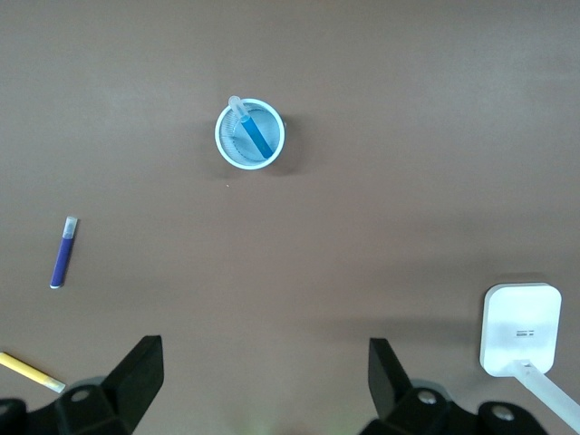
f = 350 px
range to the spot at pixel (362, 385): 25.0 in
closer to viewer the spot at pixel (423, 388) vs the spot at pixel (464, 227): the spot at pixel (423, 388)
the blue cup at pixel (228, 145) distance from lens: 19.9 in
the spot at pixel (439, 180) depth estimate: 21.9 in
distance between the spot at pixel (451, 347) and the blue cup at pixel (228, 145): 20.2 in
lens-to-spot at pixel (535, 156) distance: 21.4 in
